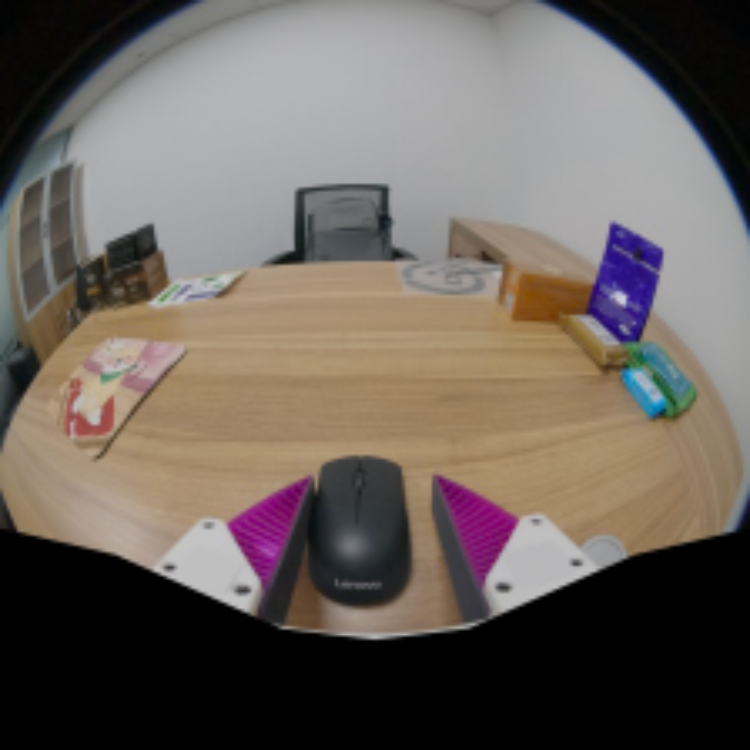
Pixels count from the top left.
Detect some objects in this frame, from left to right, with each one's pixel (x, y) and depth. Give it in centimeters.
1. black office chair: [333, 222]; 106.8 cm
2. black computer mouse: [359, 550]; 12.4 cm
3. brown box: [523, 292]; 37.6 cm
4. brown box: [587, 333]; 33.5 cm

